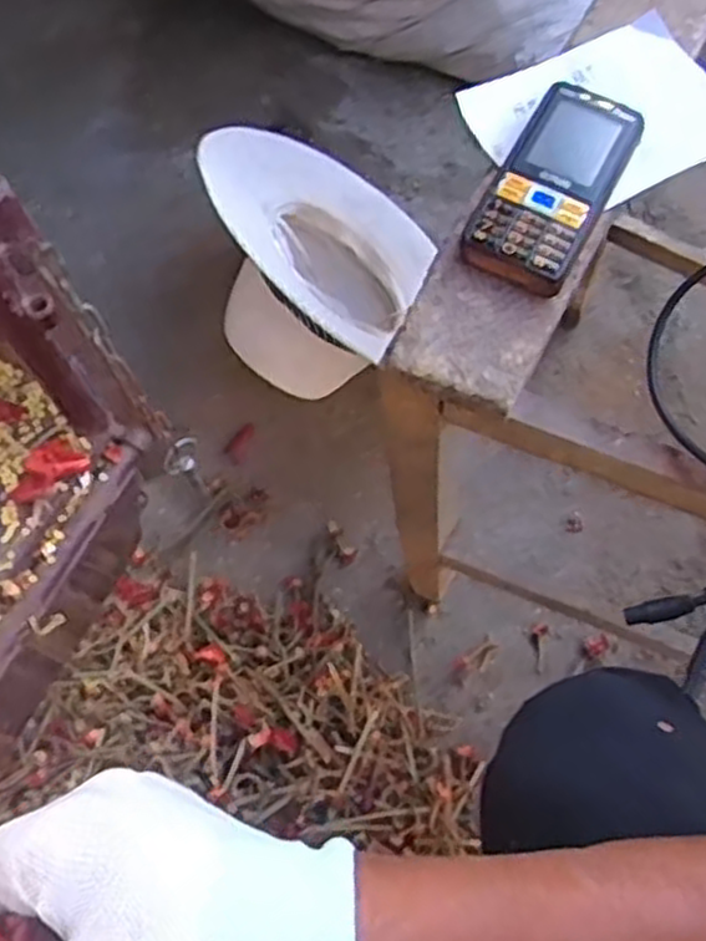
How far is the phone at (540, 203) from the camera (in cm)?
47.7
